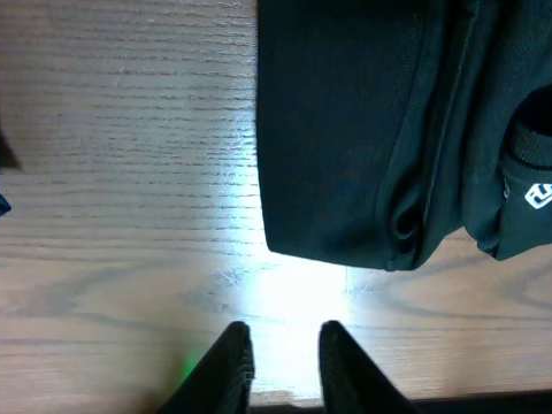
Q: By how much does the camera's distance to the spot at pixel x=282, y=165 exceed its distance to the spot at pixel x=335, y=326?
A. 29.9 inches
B. 14.5 inches
C. 3.4 inches
D. 7.0 inches
A: C
Q: Not the pixel distance, the real one: how far is the spot at pixel x=335, y=326 from the spot at pixel x=419, y=51?
A. 2.3 inches
B. 4.3 inches
C. 8.2 inches
A: B
Q: how far away is the spot at pixel x=359, y=205 from the camera in this shot
A. 4.4 inches
B. 12.1 inches
C. 2.6 inches
D. 7.3 inches
A: D
Q: How far away from the viewer does the spot at pixel x=419, y=51 sit?
A. 9.9 inches
B. 5.5 inches
A: B
Q: Compare the depth of the spot at pixel x=28, y=360 and the spot at pixel x=452, y=389; which is closer to the camera?
A. the spot at pixel x=28, y=360
B. the spot at pixel x=452, y=389
A: A
Q: How far apart, point to point, are the spot at pixel x=359, y=205 and the spot at pixel x=452, y=389?
A. 10.0 inches
B. 14.4 inches
A: A
Q: Guess how far the spot at pixel x=182, y=273 is from the lens.
A. 14.8 inches
B. 8.7 inches
C. 2.9 inches
D. 5.0 inches
A: B
Q: Taking depth into account, what's the distance between the spot at pixel x=282, y=165 and the spot at pixel x=182, y=273?
A. 7.2 inches
B. 3.7 inches
A: B
